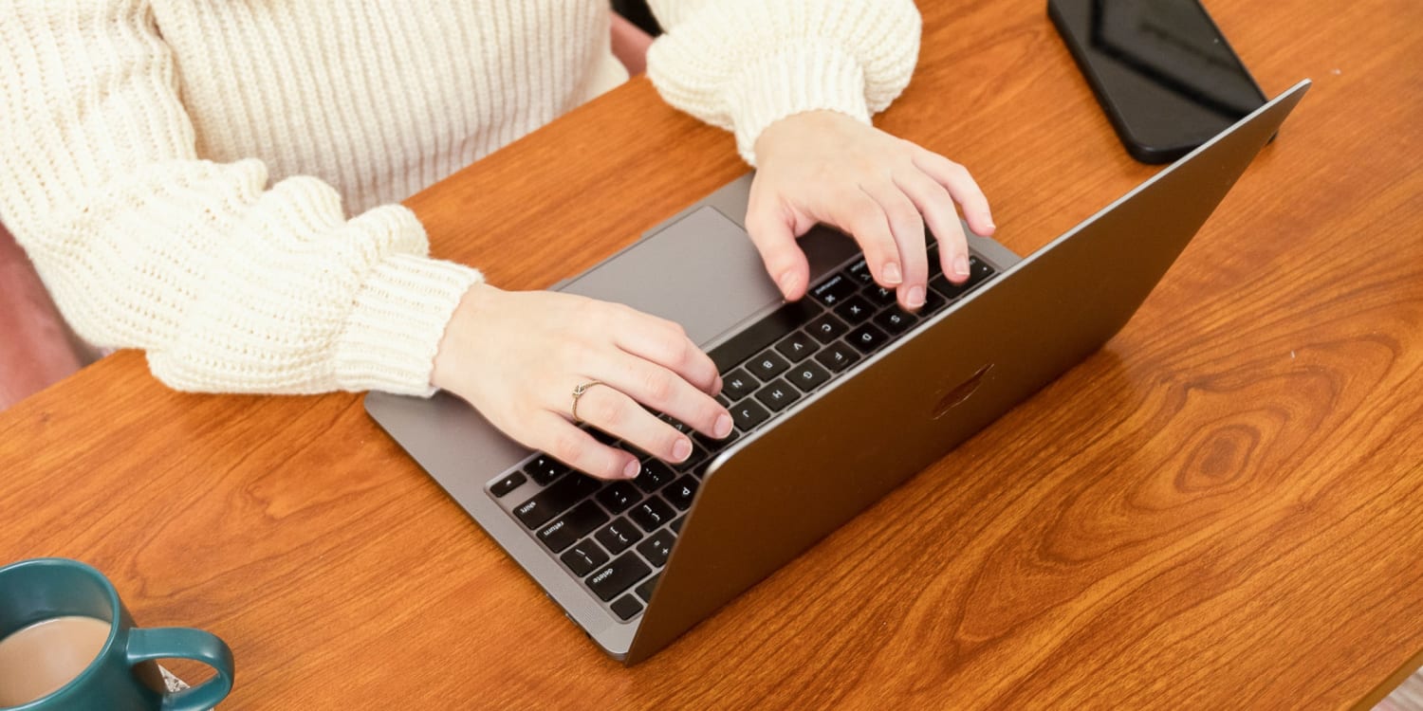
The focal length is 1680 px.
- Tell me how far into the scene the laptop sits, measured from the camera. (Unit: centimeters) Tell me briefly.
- 67.5 centimetres from the camera.
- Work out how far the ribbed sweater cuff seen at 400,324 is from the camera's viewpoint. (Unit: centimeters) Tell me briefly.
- Estimated at 69.9 centimetres.
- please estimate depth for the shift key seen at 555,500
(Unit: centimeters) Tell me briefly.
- Approximately 65.0 centimetres.
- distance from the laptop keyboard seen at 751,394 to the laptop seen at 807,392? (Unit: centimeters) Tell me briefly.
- Around 2.2 centimetres.
